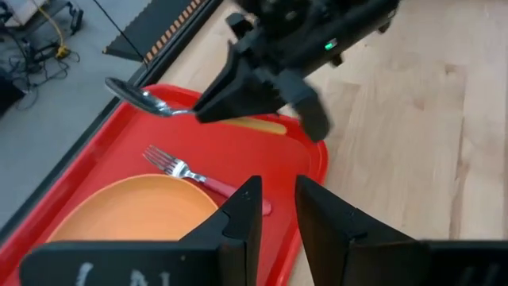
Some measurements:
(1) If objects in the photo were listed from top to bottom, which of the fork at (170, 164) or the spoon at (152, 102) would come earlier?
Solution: The spoon
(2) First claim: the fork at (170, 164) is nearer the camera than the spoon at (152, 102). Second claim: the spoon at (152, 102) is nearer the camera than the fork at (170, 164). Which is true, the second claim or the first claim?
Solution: The second claim
